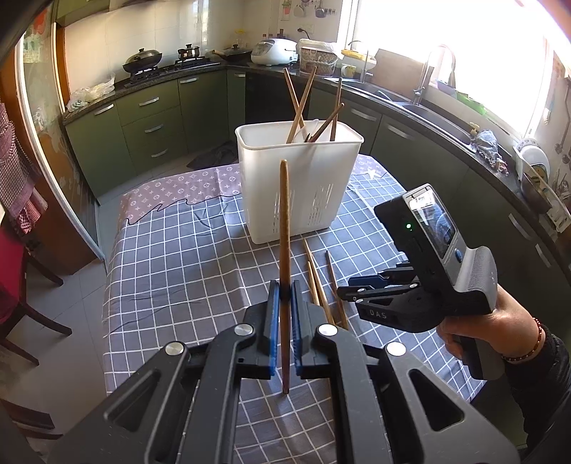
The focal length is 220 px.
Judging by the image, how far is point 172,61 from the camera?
1281 millimetres

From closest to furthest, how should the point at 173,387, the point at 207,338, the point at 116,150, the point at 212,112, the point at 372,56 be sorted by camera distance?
the point at 173,387
the point at 207,338
the point at 372,56
the point at 116,150
the point at 212,112

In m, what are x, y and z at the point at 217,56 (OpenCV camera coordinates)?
(-0.576, -1.545, 1.386)

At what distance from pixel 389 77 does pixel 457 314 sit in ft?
4.629

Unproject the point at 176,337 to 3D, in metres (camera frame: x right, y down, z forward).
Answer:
(-0.129, 0.124, 0.220)

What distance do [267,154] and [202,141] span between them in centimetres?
175.9

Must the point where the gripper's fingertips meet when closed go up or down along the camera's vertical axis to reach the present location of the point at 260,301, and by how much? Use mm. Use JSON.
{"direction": "down", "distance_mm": 49}

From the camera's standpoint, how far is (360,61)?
1.034 meters

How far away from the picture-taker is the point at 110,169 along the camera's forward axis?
120.9cm

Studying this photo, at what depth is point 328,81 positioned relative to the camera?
0.871 metres

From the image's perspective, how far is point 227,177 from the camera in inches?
16.45

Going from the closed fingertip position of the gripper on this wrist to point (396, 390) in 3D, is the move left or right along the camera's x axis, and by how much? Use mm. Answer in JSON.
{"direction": "right", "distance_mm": 35}

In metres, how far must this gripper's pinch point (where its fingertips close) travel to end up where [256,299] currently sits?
0.145

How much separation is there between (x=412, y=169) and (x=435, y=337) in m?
0.718

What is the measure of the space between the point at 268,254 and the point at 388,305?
181 mm

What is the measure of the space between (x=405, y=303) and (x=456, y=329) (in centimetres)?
5.1

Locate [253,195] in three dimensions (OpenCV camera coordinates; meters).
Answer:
(-0.034, -0.043, 0.244)

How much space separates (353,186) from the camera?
0.427 m

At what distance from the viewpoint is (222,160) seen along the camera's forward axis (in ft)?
5.609

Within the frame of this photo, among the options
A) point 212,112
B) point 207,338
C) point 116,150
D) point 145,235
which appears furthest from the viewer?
point 212,112

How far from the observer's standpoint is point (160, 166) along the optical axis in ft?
5.022

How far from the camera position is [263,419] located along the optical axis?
169 millimetres

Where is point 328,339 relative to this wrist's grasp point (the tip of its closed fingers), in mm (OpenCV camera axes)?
(17, 4, -58)

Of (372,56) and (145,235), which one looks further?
(372,56)

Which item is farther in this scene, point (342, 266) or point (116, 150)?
point (116, 150)

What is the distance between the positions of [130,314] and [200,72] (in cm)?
165.7

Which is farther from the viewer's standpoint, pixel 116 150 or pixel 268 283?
pixel 116 150
